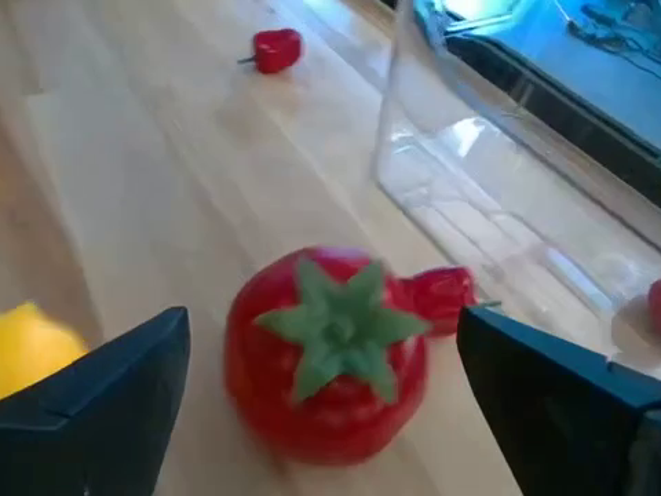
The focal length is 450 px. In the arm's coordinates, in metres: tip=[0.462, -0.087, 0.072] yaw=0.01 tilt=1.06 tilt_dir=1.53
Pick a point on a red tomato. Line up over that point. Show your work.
Red tomato: at (331, 429)
Spot straight below the gripper: (322, 362)
Gap right in the image ≈ 0.004 m
Gap up in the image ≈ -0.014 m
Image right, in the arm's axes = (cos(yaw), sin(yaw)) = (cos(0.01), sin(0.01)) = (1.000, 0.010)
Image up, in the arm's axes = (-sin(yaw), cos(yaw)) = (-0.010, 1.000)
Move = gap right · image right + gap up · image up = 0.004 · (1.000, 0.010) + (-0.014) · (-0.010, 1.000) = (0.004, -0.014) m
Goal = tip + move = (0.462, -0.087) + (0.004, -0.014) = (0.466, -0.101) m
Distance to move = √(0.004² + (-0.014)²) = 0.015 m
Lined up to begin with (within 0.02 m)? 0.015 < 0.02, so yes
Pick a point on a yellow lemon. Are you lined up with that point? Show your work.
Yellow lemon: at (10, 349)
Spot straight below the gripper: (322, 362)
Gap right in the image ≈ -0.092 m
Gap up in the image ≈ 0.007 m
Image right, in the arm's axes = (cos(yaw), sin(yaw)) = (cos(0.01), sin(0.01)) = (1.000, 0.010)
Image up, in the arm's axes = (-sin(yaw), cos(yaw)) = (-0.010, 1.000)
Move = gap right · image right + gap up · image up = -0.092 · (1.000, 0.010) + 0.007 · (-0.010, 1.000) = (-0.092, 0.006) m
Goal = tip + move = (0.462, -0.087) + (-0.092, 0.006) = (0.370, -0.081) m
Distance to move = √((-0.092)² + 0.006²) = 0.092 m
Lined up (within 0.02 m)? 0.092 ≥ 0.02, so no
